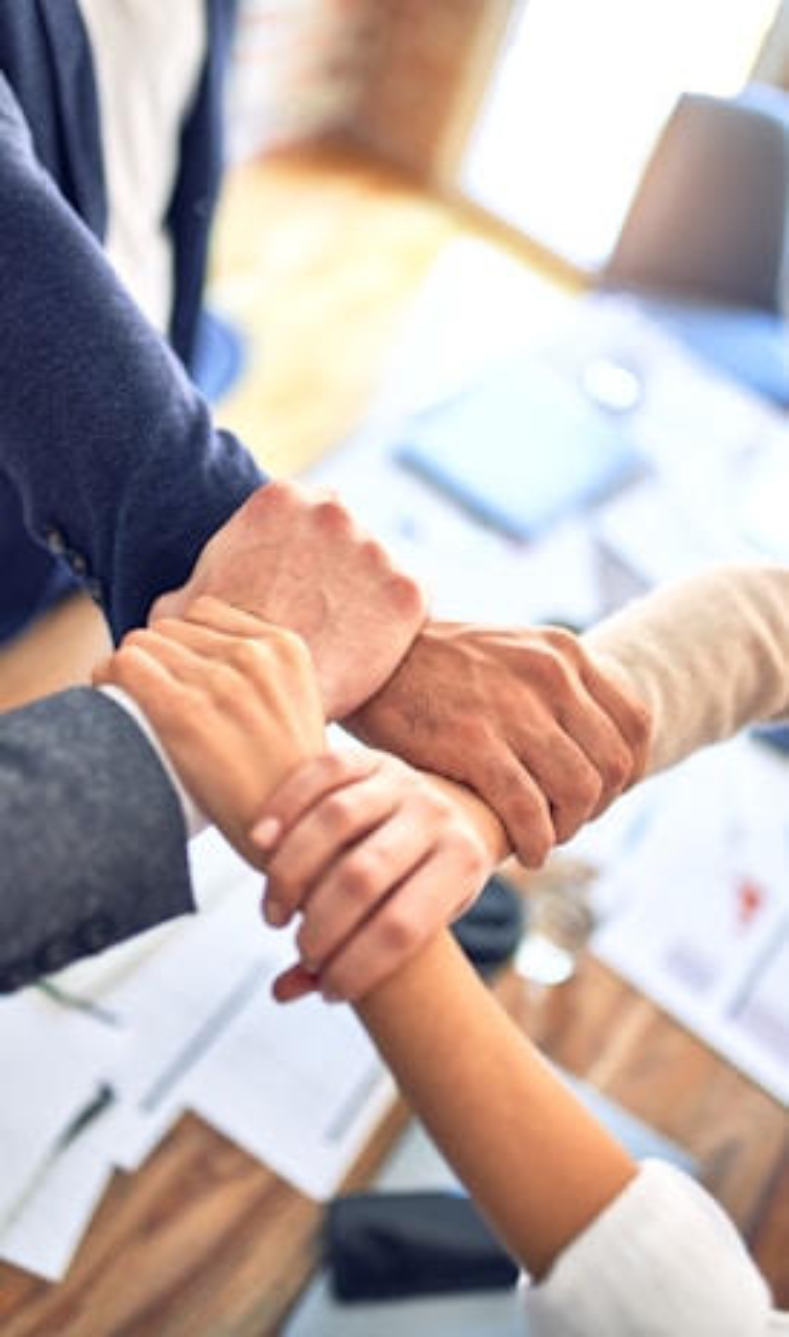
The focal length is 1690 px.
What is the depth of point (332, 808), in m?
0.887
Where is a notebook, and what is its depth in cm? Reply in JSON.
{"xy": [522, 448], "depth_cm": 181.3}
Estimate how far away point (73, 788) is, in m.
0.836
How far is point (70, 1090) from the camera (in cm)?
118.2
